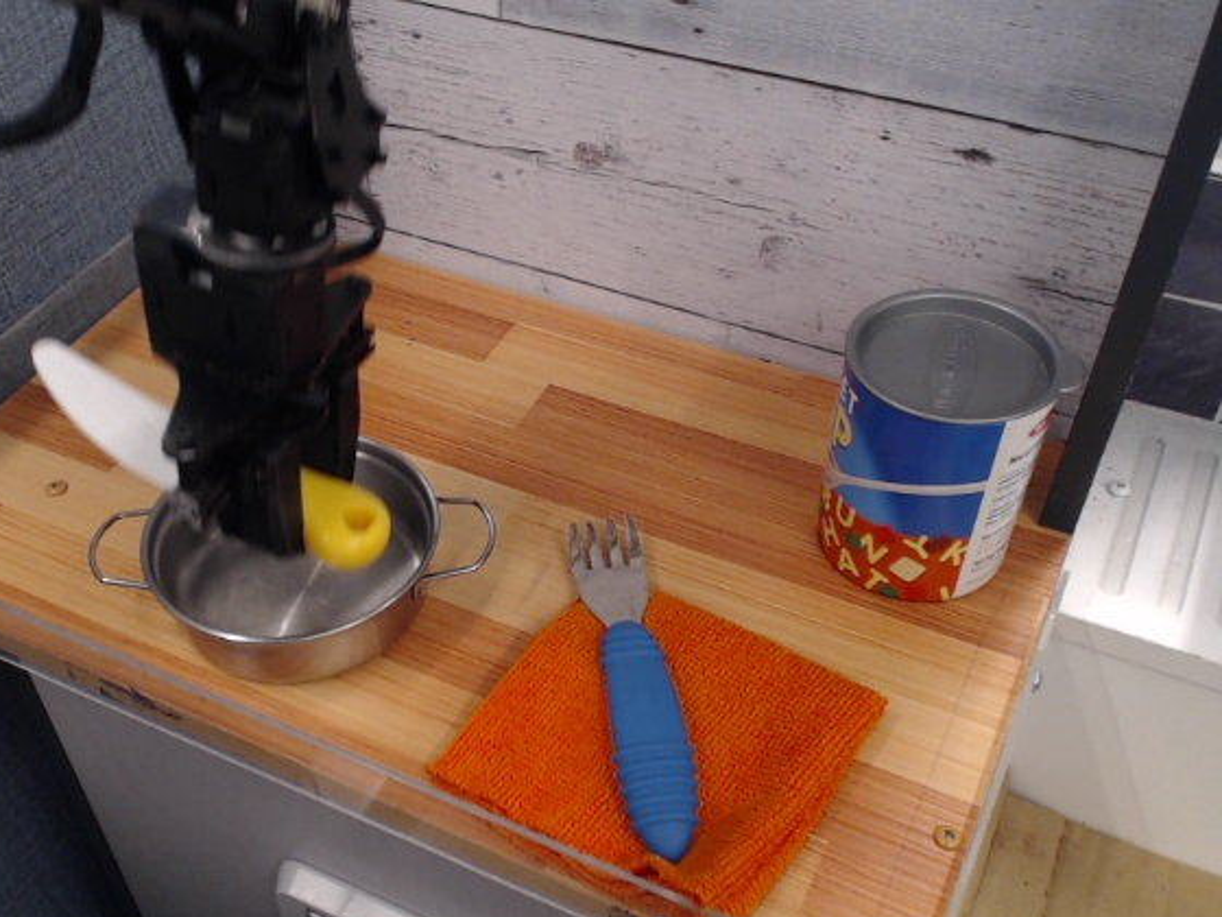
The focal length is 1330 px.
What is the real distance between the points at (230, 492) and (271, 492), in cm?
1.3
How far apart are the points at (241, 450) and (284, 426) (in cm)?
2.3
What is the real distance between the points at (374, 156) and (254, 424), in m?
0.085
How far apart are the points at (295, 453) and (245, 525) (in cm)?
3.9
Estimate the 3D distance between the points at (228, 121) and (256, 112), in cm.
0.8
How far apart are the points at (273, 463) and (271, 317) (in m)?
0.044
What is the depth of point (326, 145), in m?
0.341
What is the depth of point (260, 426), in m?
0.392
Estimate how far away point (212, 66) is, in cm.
35.8
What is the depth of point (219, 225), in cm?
36.0
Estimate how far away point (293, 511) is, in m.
0.412
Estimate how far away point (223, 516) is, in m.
0.419
